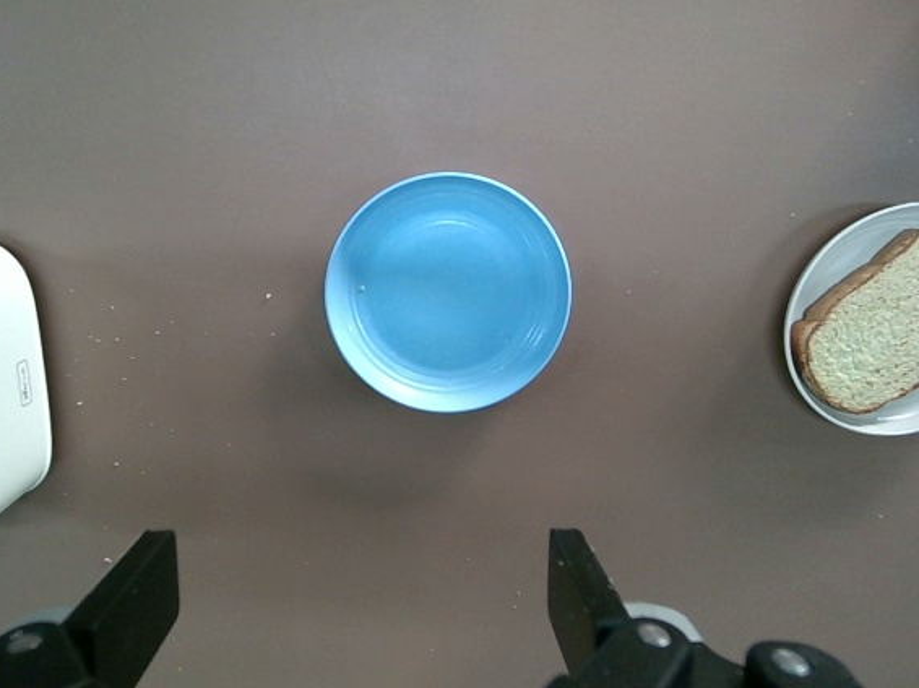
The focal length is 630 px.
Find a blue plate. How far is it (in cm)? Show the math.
Position in the image: (448, 289)
Opposite edges: (325, 292), (570, 292)
Size in pixels = 570 - 325 = 245 px
Physical size ≈ 19.8 cm
Depth = focal length × physical size / size in pixels = 630 × 19.8 / 245 = 50.9 cm
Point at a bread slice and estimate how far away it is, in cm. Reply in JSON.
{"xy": [856, 339], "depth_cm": 51.5}
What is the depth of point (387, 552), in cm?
59.0
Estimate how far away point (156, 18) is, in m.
0.486
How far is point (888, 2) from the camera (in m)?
0.479
